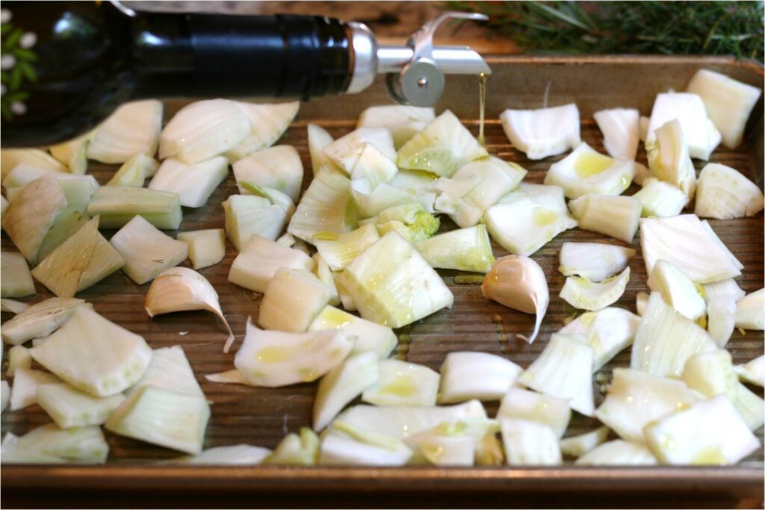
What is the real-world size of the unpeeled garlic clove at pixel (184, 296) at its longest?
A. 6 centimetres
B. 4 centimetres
B. 4 centimetres
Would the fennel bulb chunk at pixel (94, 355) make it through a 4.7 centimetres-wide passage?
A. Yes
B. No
A. Yes
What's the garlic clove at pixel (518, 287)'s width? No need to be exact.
2 centimetres
